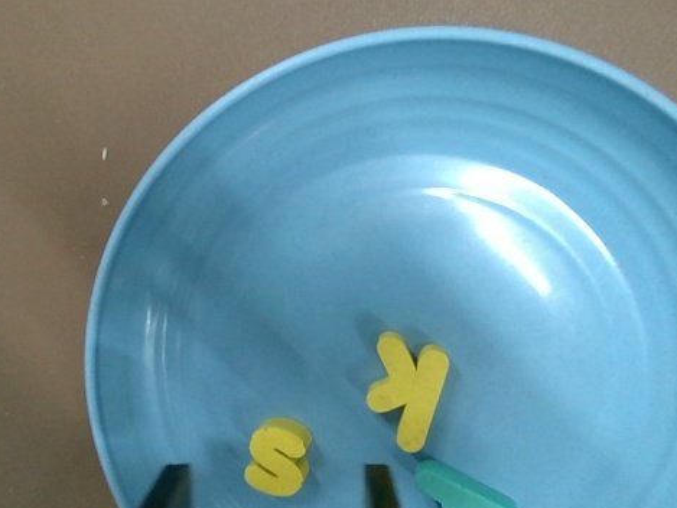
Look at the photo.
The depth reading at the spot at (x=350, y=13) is 17.0 cm.
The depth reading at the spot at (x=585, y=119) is 15.3 cm.
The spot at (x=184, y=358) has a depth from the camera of 17.9 cm.
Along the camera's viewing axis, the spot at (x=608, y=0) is 16.2 cm out.
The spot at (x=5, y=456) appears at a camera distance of 20.2 cm.
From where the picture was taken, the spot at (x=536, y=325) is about 16.9 cm away.
